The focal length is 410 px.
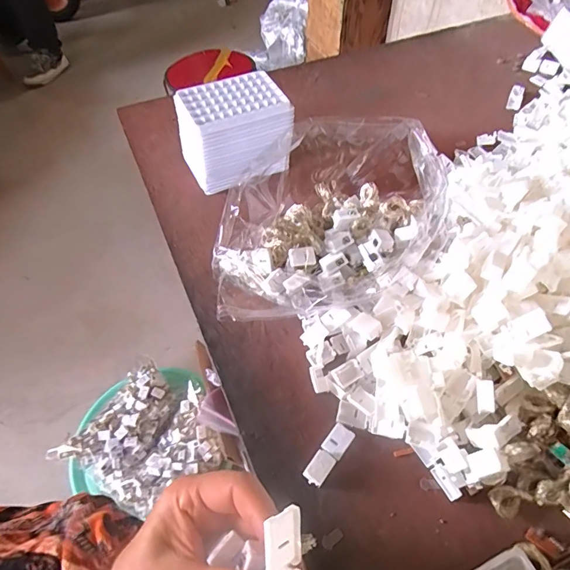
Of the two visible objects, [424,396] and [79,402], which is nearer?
[424,396]

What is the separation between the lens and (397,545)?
1.046 feet

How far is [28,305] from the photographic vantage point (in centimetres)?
138.3

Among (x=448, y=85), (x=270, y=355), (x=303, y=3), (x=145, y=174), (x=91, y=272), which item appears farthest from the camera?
(x=303, y=3)

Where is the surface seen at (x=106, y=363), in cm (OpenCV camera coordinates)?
(-53.5, 23.6, 121.7)

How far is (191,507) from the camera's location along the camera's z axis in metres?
0.226

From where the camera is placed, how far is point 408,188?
0.514m

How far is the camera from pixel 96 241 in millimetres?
1424

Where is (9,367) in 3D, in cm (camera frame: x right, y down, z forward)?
(-84.5, 25.4, 124.4)

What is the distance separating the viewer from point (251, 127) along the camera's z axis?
50.1 cm

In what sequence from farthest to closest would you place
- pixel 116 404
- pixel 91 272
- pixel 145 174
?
1. pixel 91 272
2. pixel 116 404
3. pixel 145 174

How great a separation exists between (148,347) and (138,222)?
455mm

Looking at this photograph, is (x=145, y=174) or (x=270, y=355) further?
(x=145, y=174)

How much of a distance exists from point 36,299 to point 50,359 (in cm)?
25.8

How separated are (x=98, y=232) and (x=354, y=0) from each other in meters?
1.115

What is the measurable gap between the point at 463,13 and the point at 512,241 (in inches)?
36.88

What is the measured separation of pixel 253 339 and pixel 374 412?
0.467 ft

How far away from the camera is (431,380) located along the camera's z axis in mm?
342

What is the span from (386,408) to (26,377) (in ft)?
4.007

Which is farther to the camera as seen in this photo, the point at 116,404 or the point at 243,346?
the point at 116,404

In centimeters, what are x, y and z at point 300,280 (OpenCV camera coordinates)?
(1.6, -0.4, 40.5)

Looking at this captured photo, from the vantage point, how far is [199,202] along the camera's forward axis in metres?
0.546

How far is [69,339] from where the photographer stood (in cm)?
127.9
